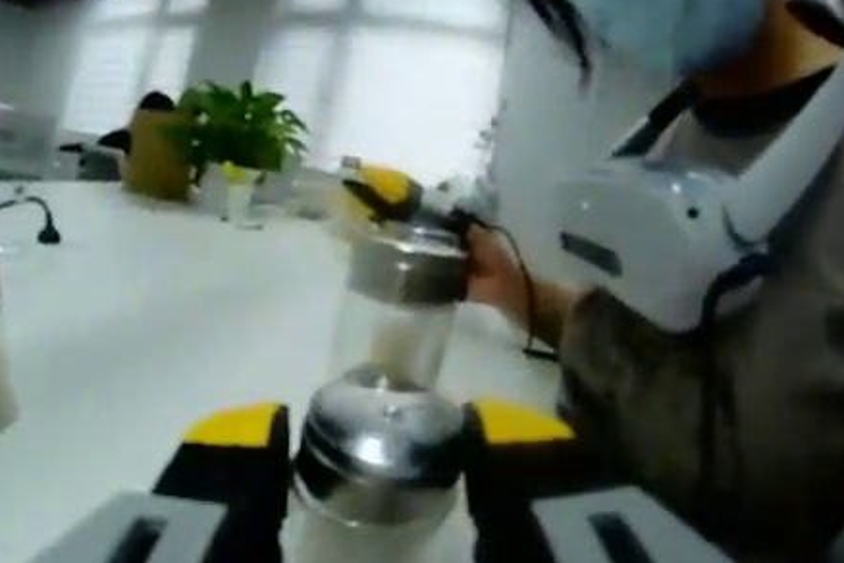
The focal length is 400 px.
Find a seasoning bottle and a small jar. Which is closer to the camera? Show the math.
Seasoning bottle: pixel (378, 459), depth ≈ 8.2 cm
Small jar: pixel (409, 270), depth ≈ 17.2 cm
Depths: 8.2 < 17.2
Answer: seasoning bottle
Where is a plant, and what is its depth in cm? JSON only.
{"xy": [241, 126], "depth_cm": 98.4}
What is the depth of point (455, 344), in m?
0.410
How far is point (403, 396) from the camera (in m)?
0.107
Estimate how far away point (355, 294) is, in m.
0.181
